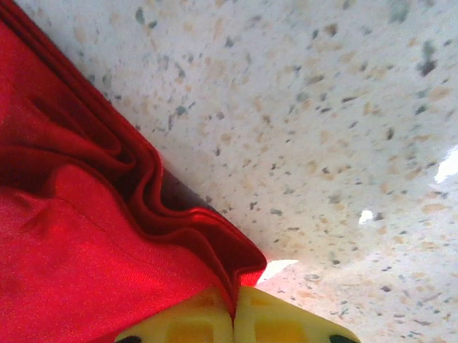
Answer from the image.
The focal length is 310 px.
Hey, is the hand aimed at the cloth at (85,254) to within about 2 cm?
No
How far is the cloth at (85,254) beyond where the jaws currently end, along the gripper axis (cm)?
1.2
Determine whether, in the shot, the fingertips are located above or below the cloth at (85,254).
Below
